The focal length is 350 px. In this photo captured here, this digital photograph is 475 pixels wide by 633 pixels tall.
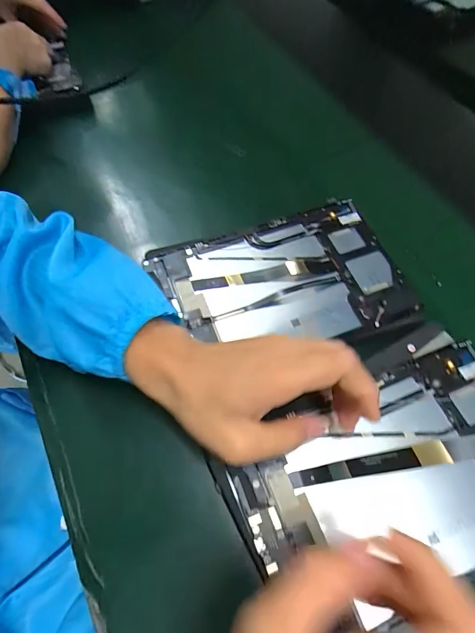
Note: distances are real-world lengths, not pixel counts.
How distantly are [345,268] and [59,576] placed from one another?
378 millimetres

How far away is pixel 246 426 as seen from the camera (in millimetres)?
229

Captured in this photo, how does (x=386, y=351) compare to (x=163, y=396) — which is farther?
(x=386, y=351)

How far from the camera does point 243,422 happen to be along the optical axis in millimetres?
229

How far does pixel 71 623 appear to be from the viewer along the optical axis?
0.960 ft

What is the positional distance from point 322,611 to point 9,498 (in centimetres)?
31.2

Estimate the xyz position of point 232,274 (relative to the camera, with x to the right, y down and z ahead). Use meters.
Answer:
(-0.005, -0.042, 0.356)

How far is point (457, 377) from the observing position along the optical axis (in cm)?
30.8

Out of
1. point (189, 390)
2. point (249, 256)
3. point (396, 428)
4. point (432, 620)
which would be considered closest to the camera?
point (432, 620)

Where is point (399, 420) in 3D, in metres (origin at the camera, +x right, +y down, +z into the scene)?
(0.133, 0.085, 0.290)

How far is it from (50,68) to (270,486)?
0.59 metres

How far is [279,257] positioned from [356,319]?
9.8 centimetres

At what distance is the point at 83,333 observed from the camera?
0.26 m

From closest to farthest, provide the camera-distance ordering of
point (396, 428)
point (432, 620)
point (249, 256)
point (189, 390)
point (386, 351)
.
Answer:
point (432, 620) → point (189, 390) → point (396, 428) → point (386, 351) → point (249, 256)

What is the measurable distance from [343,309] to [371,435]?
11.5 cm

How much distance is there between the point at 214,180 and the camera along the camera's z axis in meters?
1.02

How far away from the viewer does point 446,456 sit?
21.9 centimetres

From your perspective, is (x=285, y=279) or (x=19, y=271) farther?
(x=285, y=279)

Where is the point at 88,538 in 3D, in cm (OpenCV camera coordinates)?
(-11.5, 17.2, 27.3)

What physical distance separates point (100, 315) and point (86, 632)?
269 millimetres

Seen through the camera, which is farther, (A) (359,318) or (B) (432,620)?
(A) (359,318)

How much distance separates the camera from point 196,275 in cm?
35.4

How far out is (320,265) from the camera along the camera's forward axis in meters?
0.36
